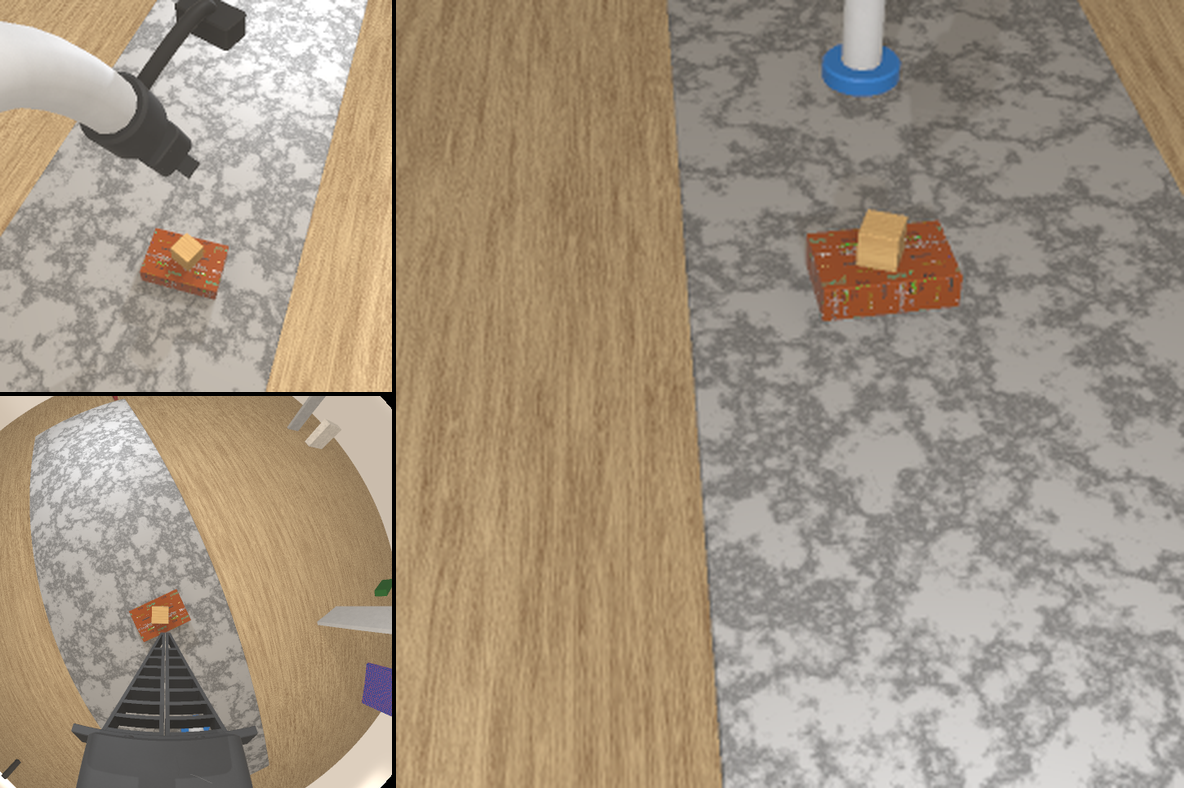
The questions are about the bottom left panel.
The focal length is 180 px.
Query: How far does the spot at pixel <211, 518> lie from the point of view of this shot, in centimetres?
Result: 129.8 centimetres
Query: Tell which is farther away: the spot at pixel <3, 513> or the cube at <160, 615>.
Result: the spot at pixel <3, 513>
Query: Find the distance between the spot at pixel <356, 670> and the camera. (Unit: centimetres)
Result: 160.3 centimetres
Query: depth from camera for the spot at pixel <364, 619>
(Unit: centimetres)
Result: 97.6 centimetres
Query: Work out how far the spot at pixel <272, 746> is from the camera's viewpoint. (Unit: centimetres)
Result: 132.7 centimetres
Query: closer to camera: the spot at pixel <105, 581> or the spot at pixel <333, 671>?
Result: the spot at pixel <105, 581>
